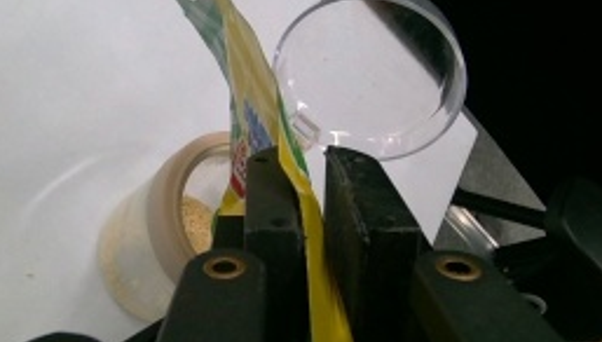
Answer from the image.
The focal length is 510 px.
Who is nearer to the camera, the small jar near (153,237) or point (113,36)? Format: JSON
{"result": "small jar near (153,237)"}

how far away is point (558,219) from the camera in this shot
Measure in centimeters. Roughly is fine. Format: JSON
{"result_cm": 41}

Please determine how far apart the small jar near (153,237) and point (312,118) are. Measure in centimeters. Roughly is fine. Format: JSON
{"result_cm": 9}

